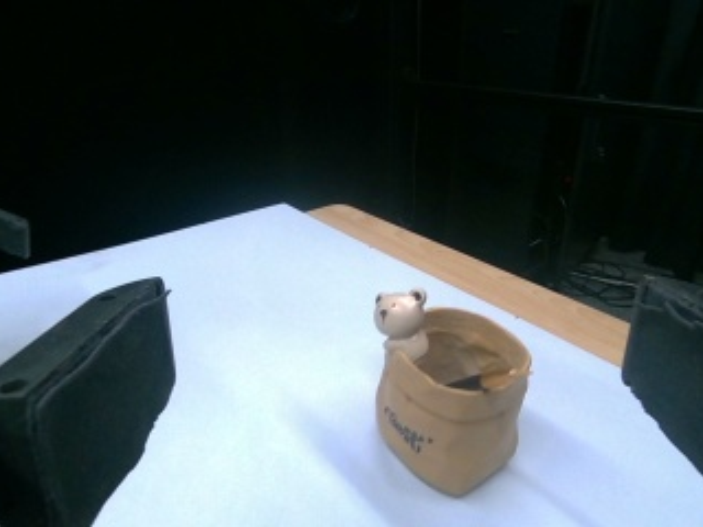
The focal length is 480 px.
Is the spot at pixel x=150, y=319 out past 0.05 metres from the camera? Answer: Yes.
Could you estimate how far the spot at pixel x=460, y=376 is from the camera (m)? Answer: 0.310 metres.
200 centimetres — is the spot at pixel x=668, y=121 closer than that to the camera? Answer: Yes.
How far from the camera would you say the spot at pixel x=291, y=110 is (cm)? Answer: 132.3 centimetres.
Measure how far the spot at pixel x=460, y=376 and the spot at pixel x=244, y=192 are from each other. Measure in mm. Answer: 1078 millimetres.
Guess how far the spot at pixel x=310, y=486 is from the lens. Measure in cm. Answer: 27.3 centimetres.
